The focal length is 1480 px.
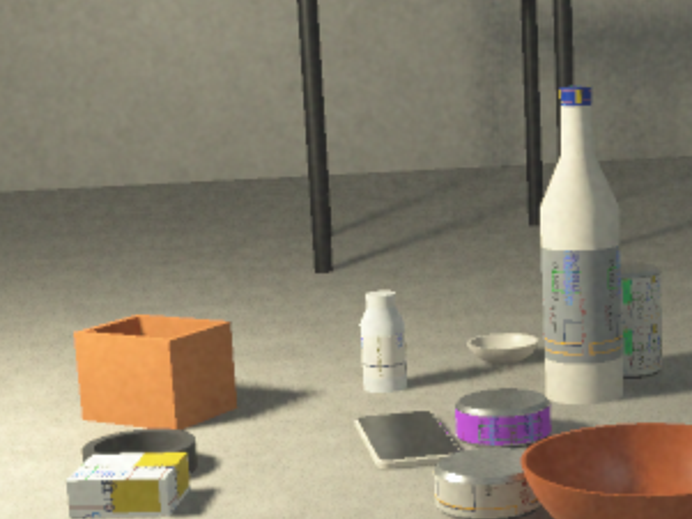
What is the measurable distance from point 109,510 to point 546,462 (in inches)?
13.53

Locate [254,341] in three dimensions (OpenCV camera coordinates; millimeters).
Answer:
(-110, 98, 1794)

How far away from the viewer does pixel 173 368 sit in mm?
1398

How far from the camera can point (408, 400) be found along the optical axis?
146.4 cm

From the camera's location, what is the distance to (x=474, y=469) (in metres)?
1.11

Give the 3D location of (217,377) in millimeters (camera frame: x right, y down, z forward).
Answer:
(-125, 115, 1451)

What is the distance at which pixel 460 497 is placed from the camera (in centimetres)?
109.2

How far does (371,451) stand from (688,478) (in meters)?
0.30

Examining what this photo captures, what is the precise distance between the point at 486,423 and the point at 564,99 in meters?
0.33

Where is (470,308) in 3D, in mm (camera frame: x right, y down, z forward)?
(161, 64, 1913)

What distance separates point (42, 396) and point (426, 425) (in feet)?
1.51

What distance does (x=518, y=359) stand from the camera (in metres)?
1.58

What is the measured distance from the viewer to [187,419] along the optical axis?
4.648 ft

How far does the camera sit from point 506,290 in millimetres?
2027

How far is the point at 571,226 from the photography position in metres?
1.38

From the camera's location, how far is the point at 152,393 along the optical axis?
1413mm
